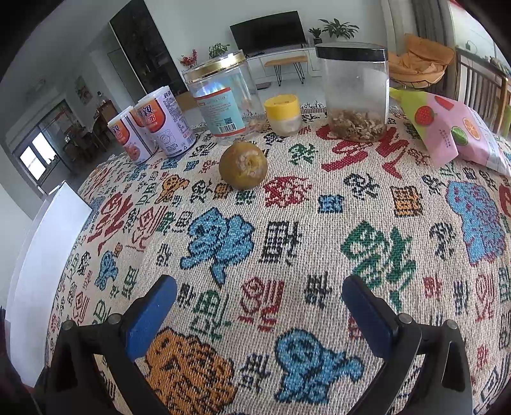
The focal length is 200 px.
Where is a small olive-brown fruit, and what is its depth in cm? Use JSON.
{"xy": [243, 164], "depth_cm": 17.7}
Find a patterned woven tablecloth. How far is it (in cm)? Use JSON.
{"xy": [319, 223], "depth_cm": 15.7}
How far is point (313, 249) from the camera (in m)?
0.145
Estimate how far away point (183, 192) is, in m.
0.236
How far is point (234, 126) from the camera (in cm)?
24.8
